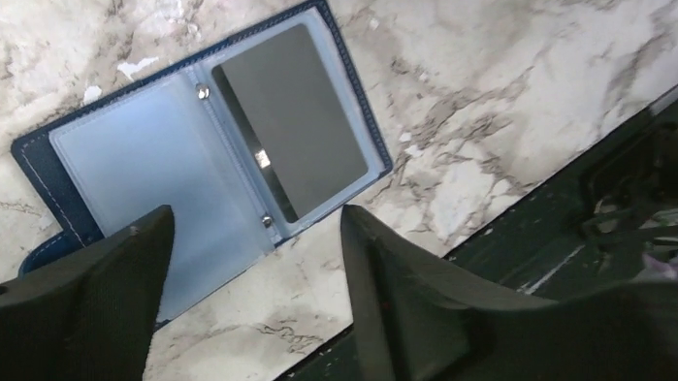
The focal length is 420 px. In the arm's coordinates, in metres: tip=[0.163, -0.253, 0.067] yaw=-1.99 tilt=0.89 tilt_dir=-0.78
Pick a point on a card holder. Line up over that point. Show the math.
Card holder: pixel (238, 141)
Where the gripper would land: (217, 195)
Error right in the picture ~ 0.011 m
Error up in the picture ~ 0.025 m
Picture right, in the arm's axes = (cos(yaw), sin(yaw)) = (cos(-1.99), sin(-1.99)) = (-0.407, -0.913)
Picture up, in the arm's axes = (-sin(yaw), cos(yaw)) = (0.913, -0.407)
Move = error right * picture right + error up * picture up = 0.011 * (-0.407, -0.913) + 0.025 * (0.913, -0.407) = (0.018, -0.020) m
New position = tip + move = (0.163, -0.253) + (0.018, -0.020) = (0.181, -0.273) m
Distance to move = sqrt(0.018**2 + (-0.020)**2) = 0.027 m
Already lined up (within 0.02 m)? 0.027 >= 0.02, so no
